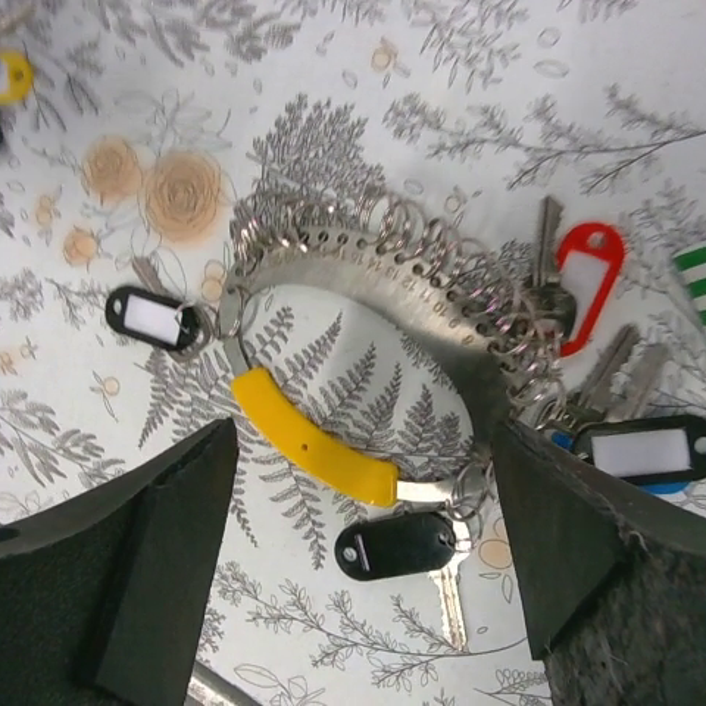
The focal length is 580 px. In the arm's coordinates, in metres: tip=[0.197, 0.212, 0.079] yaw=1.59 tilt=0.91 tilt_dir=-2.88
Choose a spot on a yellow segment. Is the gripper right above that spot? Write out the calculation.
Yellow segment: at (368, 478)
Where the gripper would land: (425, 409)
Offset right in the image: about -0.021 m
Offset up in the image: about -0.027 m
Image right, in the arm's axes = (cos(yaw), sin(yaw)) = (cos(1.59), sin(1.59)) = (-0.019, 1.000)
Image up, in the arm's axes = (-sin(yaw), cos(yaw)) = (-1.000, -0.019)
Move = offset right * image right + offset up * image up = -0.021 * (-0.019, 1.000) + (-0.027) * (-1.000, -0.019) = (0.027, -0.020) m
Goal = tip + move = (0.197, 0.212) + (0.027, -0.020) = (0.224, 0.192) m
Distance to move = sqrt(0.027^2 + (-0.020)^2) = 0.034 m
Lined up (within 0.02 m)? 0.034 >= 0.02, so no
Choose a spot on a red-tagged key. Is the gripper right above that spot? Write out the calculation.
Red-tagged key: at (590, 253)
Where the gripper would land: (425, 409)
Offset right in the image: about 0.060 m
Offset up in the image: about 0.055 m
Image right, in the arm's axes = (cos(yaw), sin(yaw)) = (cos(1.59), sin(1.59)) = (-0.019, 1.000)
Image up, in the arm's axes = (-sin(yaw), cos(yaw)) = (-1.000, -0.019)
Move = offset right * image right + offset up * image up = 0.060 * (-0.019, 1.000) + 0.055 * (-1.000, -0.019) = (-0.056, 0.059) m
Goal = tip + move = (0.197, 0.212) + (-0.056, 0.059) = (0.141, 0.271) m
Distance to move = sqrt((-0.056)^2 + 0.059^2) = 0.081 m
Lined up (within 0.02 m)? 0.081 >= 0.02, so no
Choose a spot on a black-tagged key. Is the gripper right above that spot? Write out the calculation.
Black-tagged key: at (403, 544)
Where the gripper would land: (425, 409)
Offset right in the image: about -0.007 m
Offset up in the image: about -0.052 m
Image right, in the arm's axes = (cos(yaw), sin(yaw)) = (cos(1.59), sin(1.59)) = (-0.019, 1.000)
Image up, in the arm's axes = (-sin(yaw), cos(yaw)) = (-1.000, -0.019)
Move = offset right * image right + offset up * image up = -0.007 * (-0.019, 1.000) + (-0.052) * (-1.000, -0.019) = (0.052, -0.006) m
Goal = tip + move = (0.197, 0.212) + (0.052, -0.006) = (0.249, 0.206) m
Distance to move = sqrt(0.052^2 + (-0.006)^2) = 0.052 m
Lined up (within 0.02 m)? 0.052 >= 0.02, so no
